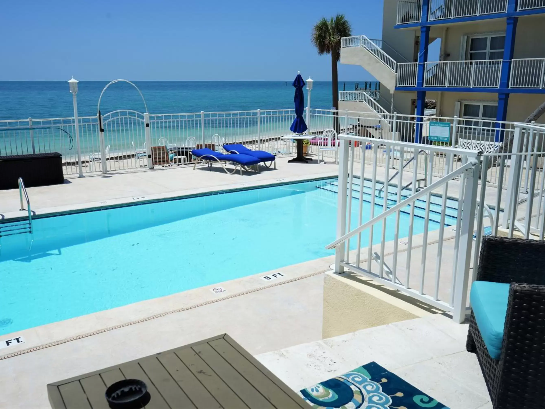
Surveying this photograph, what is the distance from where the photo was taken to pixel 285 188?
11.4m

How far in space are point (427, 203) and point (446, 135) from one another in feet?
25.6

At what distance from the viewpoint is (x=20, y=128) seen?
10.2 m

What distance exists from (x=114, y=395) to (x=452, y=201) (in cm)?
891

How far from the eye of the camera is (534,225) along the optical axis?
232 inches

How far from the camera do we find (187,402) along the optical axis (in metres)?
1.88

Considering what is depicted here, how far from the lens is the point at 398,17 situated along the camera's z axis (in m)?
20.2

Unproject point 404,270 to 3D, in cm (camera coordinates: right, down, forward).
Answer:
(139, 70, 496)

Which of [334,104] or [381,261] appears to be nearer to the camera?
[381,261]

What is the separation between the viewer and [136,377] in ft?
6.69

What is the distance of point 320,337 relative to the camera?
4.39 metres

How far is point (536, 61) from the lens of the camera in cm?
1595

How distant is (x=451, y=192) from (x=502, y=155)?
276 inches

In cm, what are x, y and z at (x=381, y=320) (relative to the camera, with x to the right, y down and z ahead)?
(91, 96, 392)

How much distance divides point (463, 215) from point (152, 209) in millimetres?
7139

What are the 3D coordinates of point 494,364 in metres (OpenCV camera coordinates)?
(1.17, 0.84, 2.47)

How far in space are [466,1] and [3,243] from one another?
1760 cm

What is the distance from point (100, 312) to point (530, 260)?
384 cm

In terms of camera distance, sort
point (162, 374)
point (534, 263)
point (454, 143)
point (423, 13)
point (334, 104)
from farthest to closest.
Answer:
point (334, 104)
point (423, 13)
point (454, 143)
point (534, 263)
point (162, 374)

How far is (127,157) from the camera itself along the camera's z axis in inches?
516

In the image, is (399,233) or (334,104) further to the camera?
(334,104)

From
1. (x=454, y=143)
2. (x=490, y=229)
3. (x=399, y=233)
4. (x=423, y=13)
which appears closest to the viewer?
(x=490, y=229)

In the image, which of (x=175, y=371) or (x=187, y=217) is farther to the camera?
(x=187, y=217)
